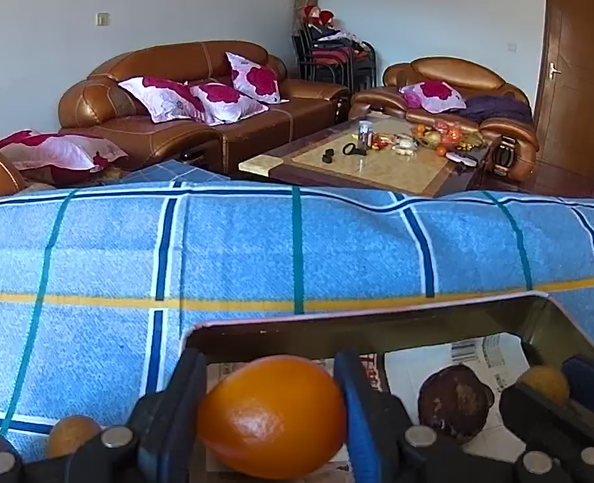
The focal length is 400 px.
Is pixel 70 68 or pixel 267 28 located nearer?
pixel 70 68

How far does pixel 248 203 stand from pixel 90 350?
0.426ft

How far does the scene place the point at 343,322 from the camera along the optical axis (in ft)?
0.608

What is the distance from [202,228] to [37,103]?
7.590ft

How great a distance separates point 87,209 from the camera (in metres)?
0.236

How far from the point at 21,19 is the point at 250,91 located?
1.626 metres

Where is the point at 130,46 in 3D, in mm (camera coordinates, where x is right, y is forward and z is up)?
(-1102, 2321, 1339)

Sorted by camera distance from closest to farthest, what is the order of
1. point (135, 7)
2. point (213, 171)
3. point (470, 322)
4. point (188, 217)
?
point (470, 322), point (188, 217), point (213, 171), point (135, 7)

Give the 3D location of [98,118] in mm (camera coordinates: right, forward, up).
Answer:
(-1068, 1919, 686)

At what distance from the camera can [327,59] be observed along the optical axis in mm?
3467

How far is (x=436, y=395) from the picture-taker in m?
0.160

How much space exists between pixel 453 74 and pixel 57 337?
3.732 metres

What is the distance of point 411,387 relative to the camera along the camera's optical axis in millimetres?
192

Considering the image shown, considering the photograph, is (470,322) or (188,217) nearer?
(470,322)

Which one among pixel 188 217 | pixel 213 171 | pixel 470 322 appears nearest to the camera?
pixel 470 322

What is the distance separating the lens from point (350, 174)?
138.6 cm

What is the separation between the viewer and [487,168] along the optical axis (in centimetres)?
275.2

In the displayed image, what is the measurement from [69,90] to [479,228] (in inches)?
96.32

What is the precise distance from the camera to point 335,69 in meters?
3.489

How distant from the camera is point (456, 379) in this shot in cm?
16.6

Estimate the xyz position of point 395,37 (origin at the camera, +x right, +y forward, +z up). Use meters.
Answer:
(1.030, 3.635, 2.080)

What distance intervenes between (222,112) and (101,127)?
702 mm

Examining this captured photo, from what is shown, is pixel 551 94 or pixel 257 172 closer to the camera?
pixel 257 172
